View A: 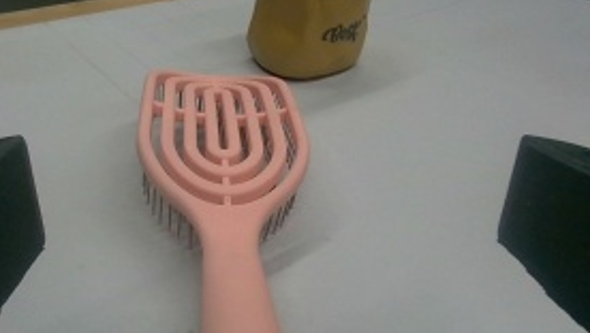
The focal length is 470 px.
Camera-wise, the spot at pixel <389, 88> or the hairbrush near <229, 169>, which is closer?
The hairbrush near <229, 169>.

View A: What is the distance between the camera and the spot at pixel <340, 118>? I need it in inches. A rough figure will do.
11 inches.

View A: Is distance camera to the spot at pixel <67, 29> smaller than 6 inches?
No.

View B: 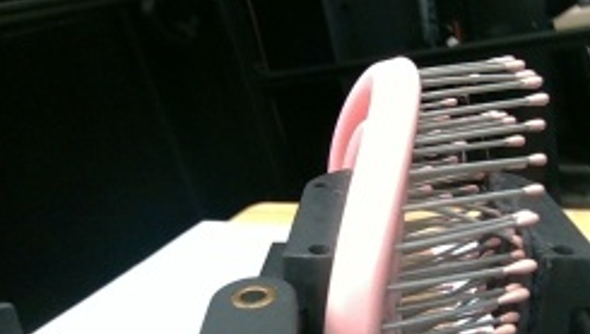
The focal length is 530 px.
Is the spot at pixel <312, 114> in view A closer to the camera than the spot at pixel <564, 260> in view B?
No.

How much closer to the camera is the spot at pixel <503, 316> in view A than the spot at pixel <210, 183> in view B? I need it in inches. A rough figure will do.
58 inches.

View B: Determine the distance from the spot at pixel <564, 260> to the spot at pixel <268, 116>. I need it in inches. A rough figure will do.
63 inches.

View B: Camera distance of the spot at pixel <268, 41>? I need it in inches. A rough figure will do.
64 inches.

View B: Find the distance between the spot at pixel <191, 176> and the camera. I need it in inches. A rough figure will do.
63 inches.

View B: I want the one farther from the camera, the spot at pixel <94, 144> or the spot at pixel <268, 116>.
The spot at pixel <268, 116>.

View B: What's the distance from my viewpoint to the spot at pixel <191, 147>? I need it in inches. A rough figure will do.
63 inches.

